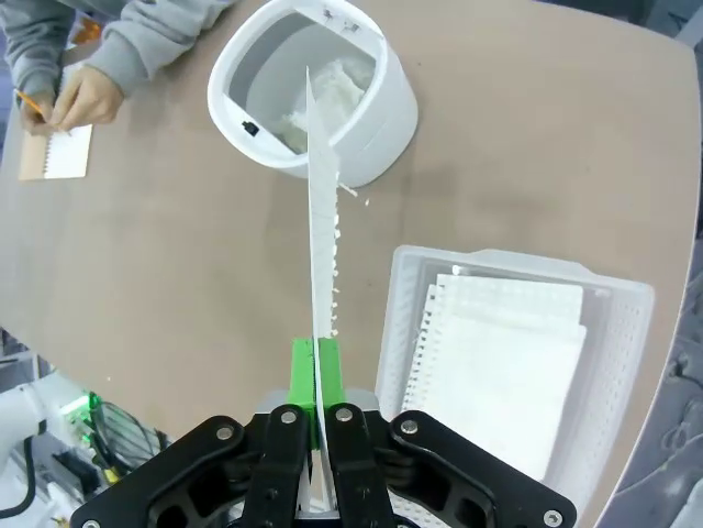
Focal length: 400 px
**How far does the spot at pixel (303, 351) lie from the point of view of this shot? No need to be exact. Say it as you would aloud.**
Fourteen centimetres

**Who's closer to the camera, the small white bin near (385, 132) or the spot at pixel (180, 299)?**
The small white bin near (385, 132)

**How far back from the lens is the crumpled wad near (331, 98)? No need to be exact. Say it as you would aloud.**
Twenty-nine centimetres

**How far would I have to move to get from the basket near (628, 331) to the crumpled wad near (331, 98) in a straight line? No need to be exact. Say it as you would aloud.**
Thirty-one centimetres

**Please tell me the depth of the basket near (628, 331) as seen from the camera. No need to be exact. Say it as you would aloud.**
Twenty-seven centimetres

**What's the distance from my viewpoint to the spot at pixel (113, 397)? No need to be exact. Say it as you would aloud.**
Fifty-four centimetres

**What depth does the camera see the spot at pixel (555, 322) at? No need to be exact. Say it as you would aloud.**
Thirty-four centimetres

